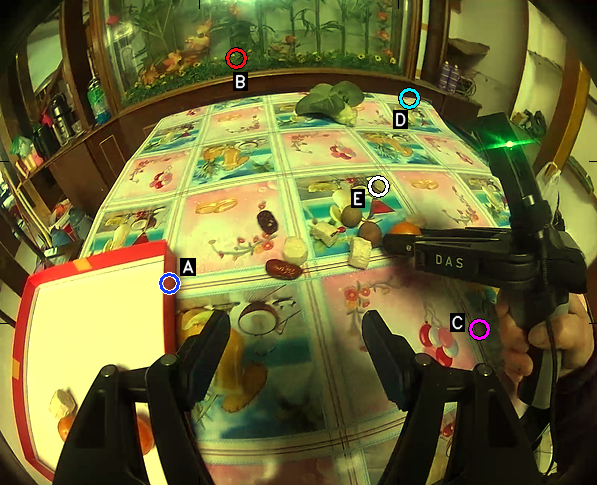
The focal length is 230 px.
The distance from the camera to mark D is 483mm.
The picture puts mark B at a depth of 857mm.
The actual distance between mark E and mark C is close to 201mm.
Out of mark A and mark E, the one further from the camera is mark E.
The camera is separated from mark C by 157mm.
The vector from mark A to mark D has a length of 699mm.
